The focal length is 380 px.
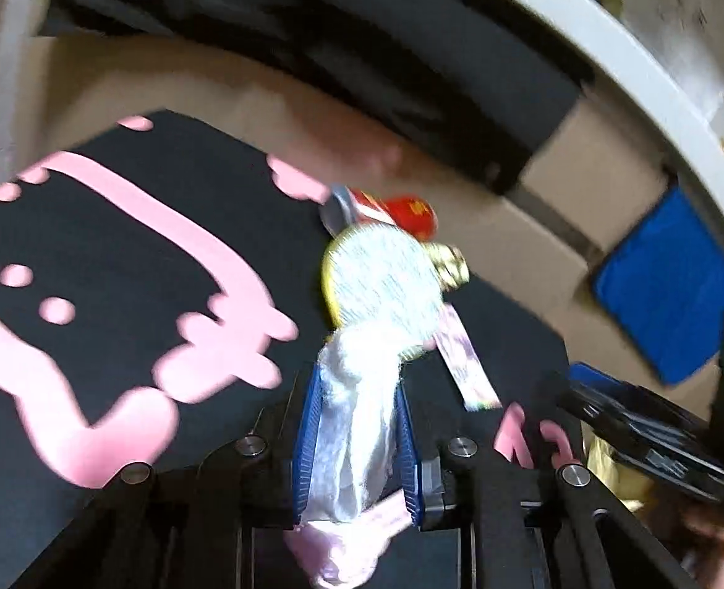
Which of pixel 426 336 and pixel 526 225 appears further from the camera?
pixel 526 225

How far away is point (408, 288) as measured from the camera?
30.4 centimetres

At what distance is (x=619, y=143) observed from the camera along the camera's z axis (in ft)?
1.082

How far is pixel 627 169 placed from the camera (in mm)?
343

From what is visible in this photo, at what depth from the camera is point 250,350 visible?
23.7 cm

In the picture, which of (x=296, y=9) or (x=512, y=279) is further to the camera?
(x=512, y=279)

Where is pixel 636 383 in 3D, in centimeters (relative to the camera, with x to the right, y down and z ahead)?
(47.1, 16.0, 51.7)

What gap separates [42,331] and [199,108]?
0.333m

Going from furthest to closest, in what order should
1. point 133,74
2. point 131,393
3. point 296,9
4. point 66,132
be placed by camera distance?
point 66,132, point 133,74, point 296,9, point 131,393

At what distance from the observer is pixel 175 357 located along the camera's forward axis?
206mm

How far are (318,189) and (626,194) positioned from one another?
36.3 centimetres

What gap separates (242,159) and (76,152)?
177mm

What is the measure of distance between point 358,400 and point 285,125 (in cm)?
36.8

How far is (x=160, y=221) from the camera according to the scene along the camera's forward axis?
0.877 feet

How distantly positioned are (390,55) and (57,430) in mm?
372

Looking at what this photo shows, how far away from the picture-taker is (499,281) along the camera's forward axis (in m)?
0.455

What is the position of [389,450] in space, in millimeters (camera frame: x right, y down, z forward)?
(8, 44, 101)

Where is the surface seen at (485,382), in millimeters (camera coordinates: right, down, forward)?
(103, 74, 303)

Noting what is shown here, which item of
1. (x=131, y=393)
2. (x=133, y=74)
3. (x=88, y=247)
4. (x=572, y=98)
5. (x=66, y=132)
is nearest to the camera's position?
(x=131, y=393)

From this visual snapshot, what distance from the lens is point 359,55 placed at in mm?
304

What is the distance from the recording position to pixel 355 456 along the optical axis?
0.095m

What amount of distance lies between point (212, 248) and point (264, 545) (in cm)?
21.3

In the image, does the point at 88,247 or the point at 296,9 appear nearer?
the point at 88,247
